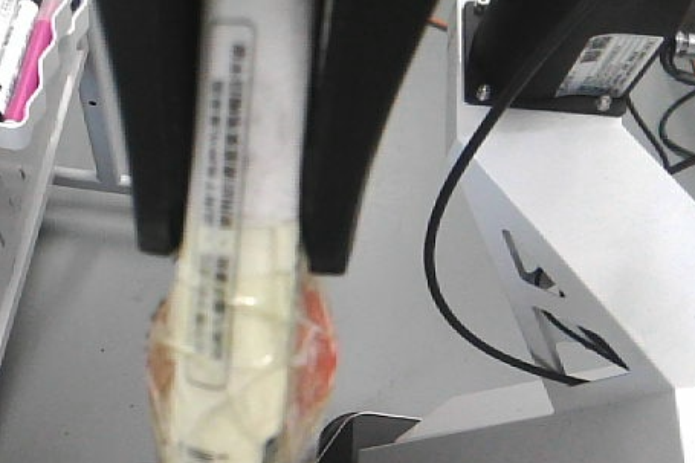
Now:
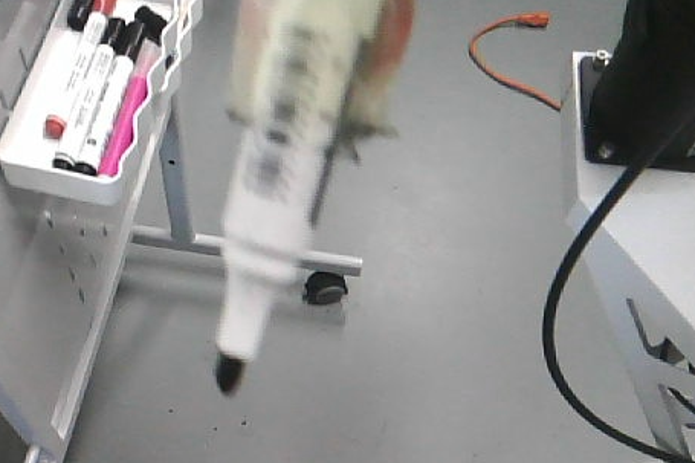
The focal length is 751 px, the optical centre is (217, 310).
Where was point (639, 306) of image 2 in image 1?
[514, 237]
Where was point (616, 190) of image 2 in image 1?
[479, 131]
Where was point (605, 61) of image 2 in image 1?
[485, 7]
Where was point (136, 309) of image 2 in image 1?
[65, 251]
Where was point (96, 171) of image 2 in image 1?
[3, 116]
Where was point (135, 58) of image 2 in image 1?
[39, 1]
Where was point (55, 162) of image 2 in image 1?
out of view
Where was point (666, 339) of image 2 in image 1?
[539, 267]
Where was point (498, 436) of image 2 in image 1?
[414, 362]
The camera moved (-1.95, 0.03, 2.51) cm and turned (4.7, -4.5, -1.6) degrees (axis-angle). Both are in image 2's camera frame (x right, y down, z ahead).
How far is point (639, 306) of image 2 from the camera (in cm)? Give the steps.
Same point in image 1: (514, 237)
Lens distortion: small
With the camera's turn undone = (514, 237) rotated by (-4.7, 4.5, 1.6) degrees = (584, 307)
Parallax in x = 584 − 639 = -55 px
Pixels from centre = 584 − 217 = 367 px
Depth = (focal length × move right − pixels from centre × move ahead) ÷ parallax = (751 × (-1.95) − 367 × 2.51) ÷ (-55) = (-1464.45 − 921.17) ÷ (-55) = -2385.62 ÷ (-55) = 43.4 cm
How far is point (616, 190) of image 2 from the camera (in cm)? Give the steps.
Same point in image 1: (479, 131)
Lens distortion: small
With the camera's turn undone = (479, 131) rotated by (-4.7, 4.5, 1.6) degrees = (547, 199)
Parallax in x = 547 − 616 = -69 px
Pixels from centre = 547 − 217 = 330 px
Depth = (focal length × move right − pixels from centre × move ahead) ÷ parallax = (751 × (-1.95) − 330 × 2.51) ÷ (-69) = (-1464.45 − 828.3) ÷ (-69) = -2292.75 ÷ (-69) = 33.2 cm
